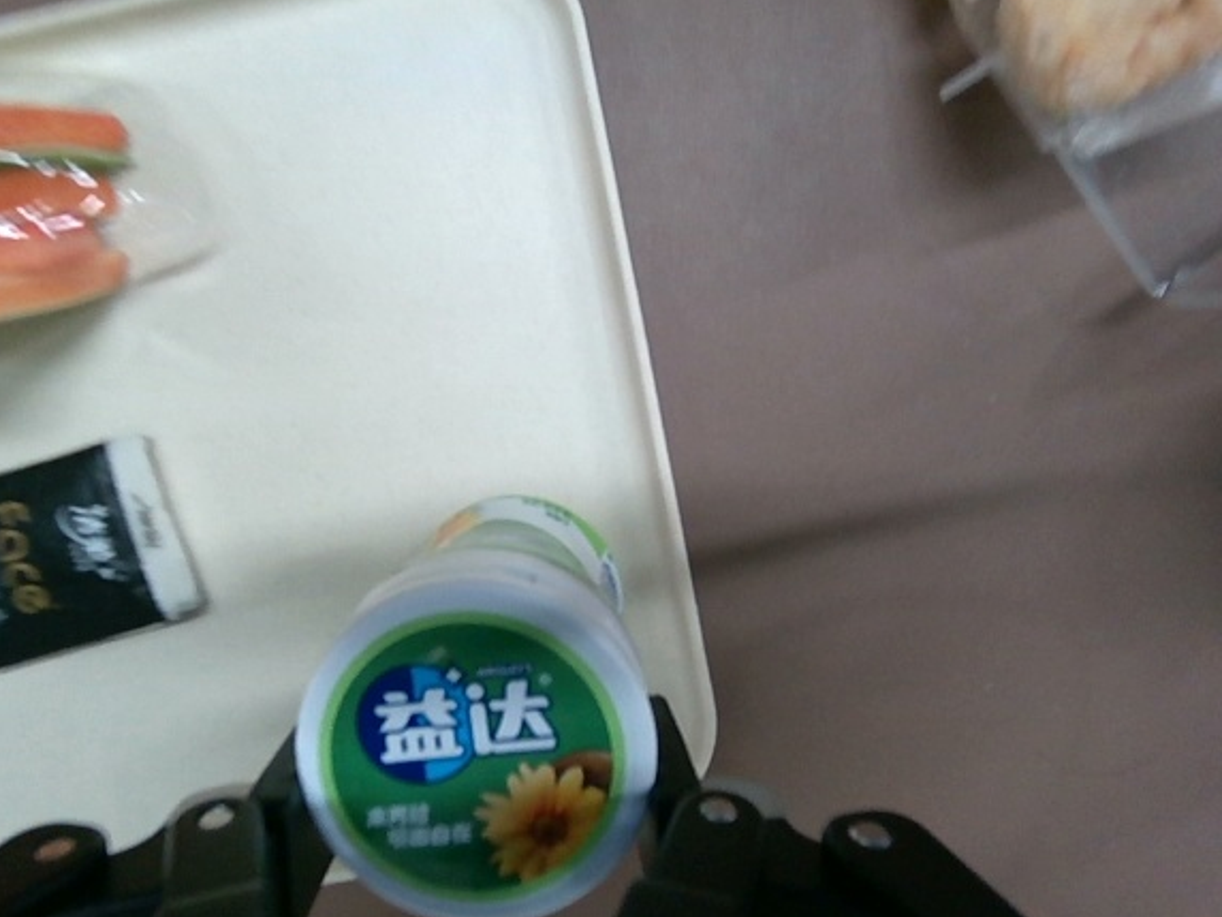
Question: The packet stays where it is. Does the green-rimmed white lid need to be moved left or right to reach it?
Answer: left

Question: Does the green-rimmed white lid exceed the width that fits between gripper fingers opened to 43 mm?
Answer: yes

Question: Toward the packet in the image: is the green-rimmed white lid moved up or down?
Answer: up

Question: compared to the green-rimmed white lid, is the packet closer to or farther from the camera?
Answer: farther

